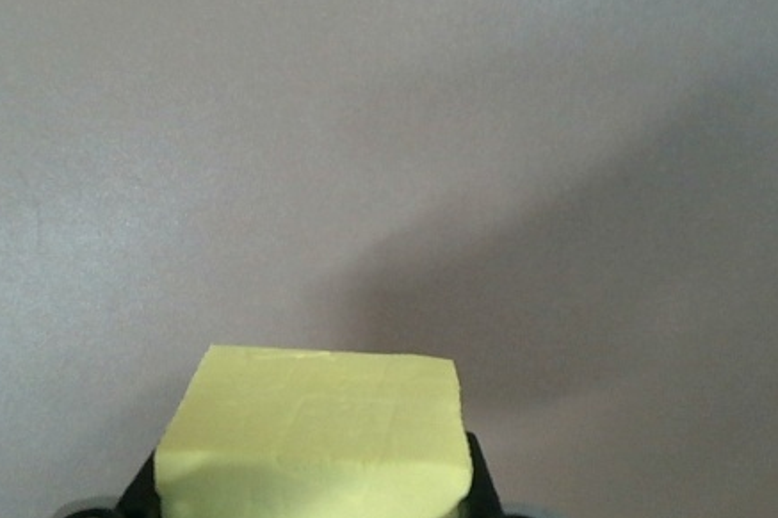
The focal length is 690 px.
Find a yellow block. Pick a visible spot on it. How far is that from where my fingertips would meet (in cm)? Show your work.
Where the fingertips would meet: pixel (320, 485), depth: about 16.4 cm
Yellow block: pixel (316, 470), depth: about 12.5 cm
Forward = object depth - fingertip depth = 12.5 - 16.4 = -3.9 cm
Right of the fingertips: about 0.2 cm
Down from the fingertips: about -1.7 cm
Straight-line distance = sqrt(forward^2 + right^2 + down^2) = sqrt((-3.9)^2 + 0.2^2 + (-1.7)^2) = 4.3 cm
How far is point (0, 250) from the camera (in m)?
0.252
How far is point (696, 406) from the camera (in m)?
0.262
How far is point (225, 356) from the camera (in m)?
0.161
